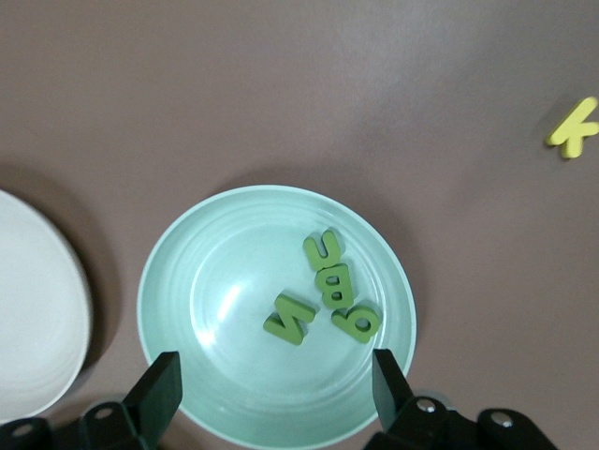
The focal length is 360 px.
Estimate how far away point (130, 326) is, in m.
0.298
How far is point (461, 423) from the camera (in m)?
0.106
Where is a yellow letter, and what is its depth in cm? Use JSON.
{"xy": [573, 128], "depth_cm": 22.9}
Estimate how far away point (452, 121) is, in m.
0.243
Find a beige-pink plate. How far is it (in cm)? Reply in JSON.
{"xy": [28, 309], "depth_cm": 29.9}
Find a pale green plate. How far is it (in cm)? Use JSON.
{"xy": [179, 281], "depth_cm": 27.5}
